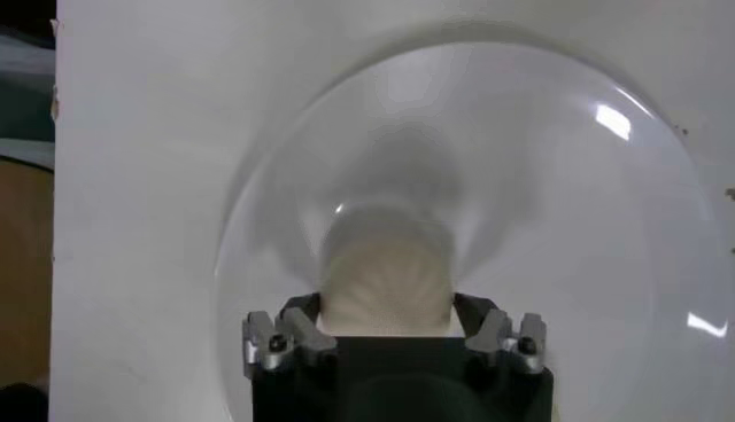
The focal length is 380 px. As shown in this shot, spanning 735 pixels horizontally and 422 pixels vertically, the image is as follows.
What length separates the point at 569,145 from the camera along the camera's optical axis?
23.4 centimetres

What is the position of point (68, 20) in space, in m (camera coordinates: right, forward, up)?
(-0.178, 0.219, 0.113)

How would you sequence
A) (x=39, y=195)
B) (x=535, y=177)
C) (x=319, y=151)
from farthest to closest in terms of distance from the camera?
(x=39, y=195), (x=535, y=177), (x=319, y=151)

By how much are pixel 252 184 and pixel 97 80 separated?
11.8 centimetres

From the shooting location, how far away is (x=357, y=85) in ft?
0.679

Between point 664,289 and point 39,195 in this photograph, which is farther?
point 39,195

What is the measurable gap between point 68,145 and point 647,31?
0.372 meters

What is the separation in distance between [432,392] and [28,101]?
92.8cm

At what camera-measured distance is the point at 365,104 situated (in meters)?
0.213

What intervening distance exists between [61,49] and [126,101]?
0.046 meters

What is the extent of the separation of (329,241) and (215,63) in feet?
0.420

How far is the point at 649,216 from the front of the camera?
0.789ft

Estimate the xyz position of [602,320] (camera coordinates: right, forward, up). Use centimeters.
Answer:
(15.6, 25.2, -7.3)

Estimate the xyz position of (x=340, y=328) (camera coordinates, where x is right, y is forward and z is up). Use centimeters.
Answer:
(-1.9, 22.5, -6.9)

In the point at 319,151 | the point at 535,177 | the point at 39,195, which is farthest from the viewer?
the point at 39,195

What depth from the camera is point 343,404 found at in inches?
4.89

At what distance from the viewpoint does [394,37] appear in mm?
233

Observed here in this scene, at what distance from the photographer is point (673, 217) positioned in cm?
23.7

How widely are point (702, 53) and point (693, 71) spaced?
0.013 metres

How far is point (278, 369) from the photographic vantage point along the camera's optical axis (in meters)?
0.142

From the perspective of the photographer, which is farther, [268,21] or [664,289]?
[664,289]

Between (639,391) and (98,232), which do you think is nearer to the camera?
(98,232)

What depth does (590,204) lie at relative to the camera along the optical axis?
0.243 meters
